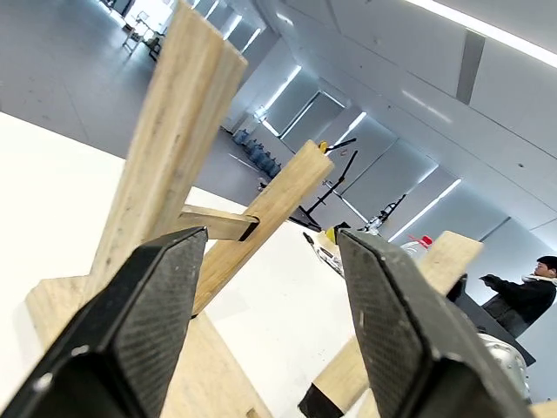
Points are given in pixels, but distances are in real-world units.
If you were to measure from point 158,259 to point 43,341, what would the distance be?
20.6 centimetres

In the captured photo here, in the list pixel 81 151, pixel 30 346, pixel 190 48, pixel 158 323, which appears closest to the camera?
pixel 158 323

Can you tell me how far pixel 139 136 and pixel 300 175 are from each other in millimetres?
133

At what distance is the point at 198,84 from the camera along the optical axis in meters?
0.11

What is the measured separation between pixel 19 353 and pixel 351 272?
0.766 ft

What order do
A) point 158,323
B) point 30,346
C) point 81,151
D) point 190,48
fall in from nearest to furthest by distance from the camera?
point 158,323
point 190,48
point 30,346
point 81,151

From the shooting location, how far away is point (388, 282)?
0.06 meters

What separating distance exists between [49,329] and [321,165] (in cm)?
24.9

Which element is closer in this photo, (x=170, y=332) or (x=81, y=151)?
(x=170, y=332)

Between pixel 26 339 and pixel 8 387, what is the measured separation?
0.04m

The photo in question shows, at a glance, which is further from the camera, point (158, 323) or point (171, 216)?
point (171, 216)

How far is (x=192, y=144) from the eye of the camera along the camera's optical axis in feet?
0.40

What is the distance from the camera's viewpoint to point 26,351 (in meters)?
0.18

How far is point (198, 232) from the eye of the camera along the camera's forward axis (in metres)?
0.10

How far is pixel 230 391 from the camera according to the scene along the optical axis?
0.816ft

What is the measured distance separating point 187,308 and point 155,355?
22mm

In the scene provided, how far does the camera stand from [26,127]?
35.0 cm

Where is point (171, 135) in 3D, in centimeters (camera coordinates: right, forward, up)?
(-4.8, 11.7, 3.9)

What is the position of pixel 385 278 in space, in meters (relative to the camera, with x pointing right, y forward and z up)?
(0.025, 0.063, -0.013)

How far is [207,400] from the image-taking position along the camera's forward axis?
225 millimetres

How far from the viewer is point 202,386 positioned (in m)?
0.23

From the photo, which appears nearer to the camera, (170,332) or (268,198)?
(170,332)

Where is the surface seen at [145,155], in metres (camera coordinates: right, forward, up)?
(-0.063, 0.124, 0.032)
